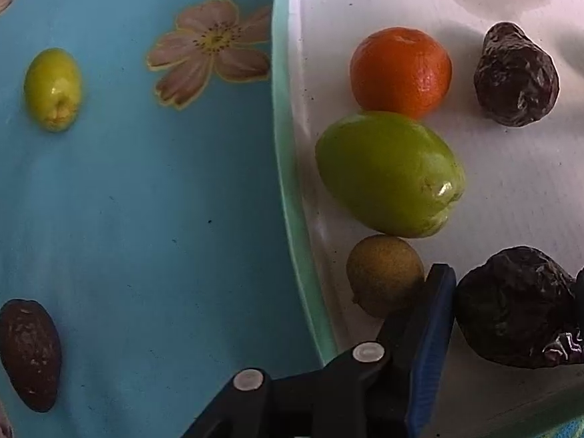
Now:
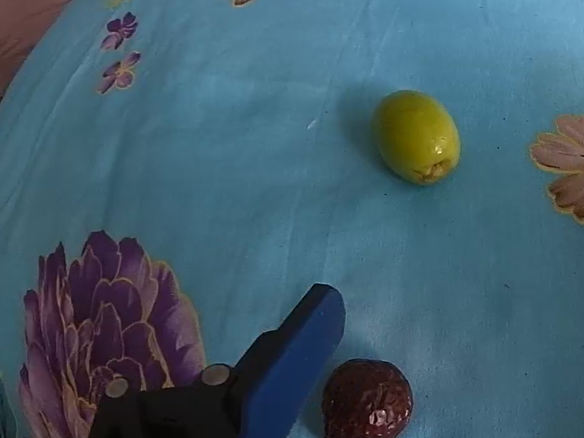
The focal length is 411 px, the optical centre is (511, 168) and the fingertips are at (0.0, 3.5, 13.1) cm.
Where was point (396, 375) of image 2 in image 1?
[31, 311]
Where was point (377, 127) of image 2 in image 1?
[26, 94]
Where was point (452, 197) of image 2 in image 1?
[82, 130]
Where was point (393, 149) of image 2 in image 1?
[33, 108]
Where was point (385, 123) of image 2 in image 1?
[25, 87]
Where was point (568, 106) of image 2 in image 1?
out of view
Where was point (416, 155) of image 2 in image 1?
[40, 104]
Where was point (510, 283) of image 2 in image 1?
[114, 195]
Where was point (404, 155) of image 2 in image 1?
[37, 109]
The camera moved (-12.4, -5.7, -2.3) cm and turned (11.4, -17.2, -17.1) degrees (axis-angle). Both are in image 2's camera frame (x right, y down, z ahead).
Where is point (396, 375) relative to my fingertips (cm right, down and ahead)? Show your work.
Same point in image 1: (31, 311)
Lens distortion: too large to triangulate
Estimated depth ≈ 12.7 cm
Right of the camera ≈ -4.0 cm
Down from the camera ≈ 7.3 cm
Offset = (right, down, depth) - fingertips = (-4.0, 7.3, 12.7) - (0.0, 3.5, 13.1) = (-4.0, 3.8, -0.4) cm
Would the fingertips close on that exact spot? no
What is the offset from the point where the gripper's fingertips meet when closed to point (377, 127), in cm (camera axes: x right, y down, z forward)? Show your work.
Same point in image 1: (26, 94)
Lens distortion: too large to triangulate
Estimated depth ≈ 18.7 cm
Right of the camera ≈ -6.4 cm
Down from the camera ≈ -1.9 cm
Offset = (right, down, depth) - fingertips = (-6.4, -1.9, 18.7) - (0.0, 3.5, 13.1) = (-6.4, -5.4, 5.6) cm
Would the fingertips close on that exact spot? no
